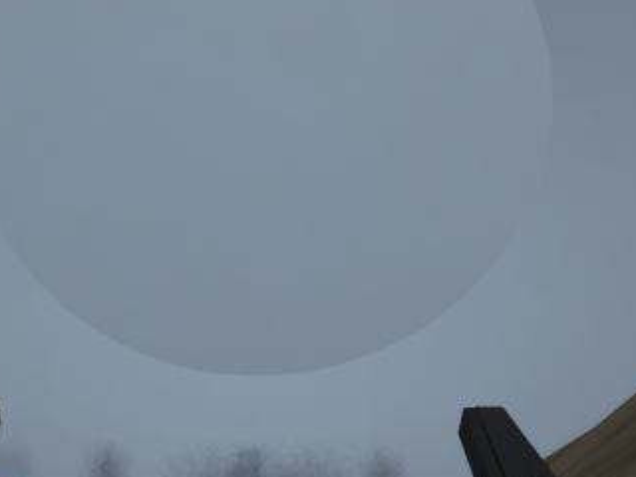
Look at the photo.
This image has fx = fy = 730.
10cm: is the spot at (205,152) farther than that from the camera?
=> Yes
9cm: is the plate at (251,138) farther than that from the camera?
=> Yes
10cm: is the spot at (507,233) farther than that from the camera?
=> Yes
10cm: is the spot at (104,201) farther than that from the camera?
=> Yes
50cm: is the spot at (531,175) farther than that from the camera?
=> No
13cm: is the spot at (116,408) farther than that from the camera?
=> Yes
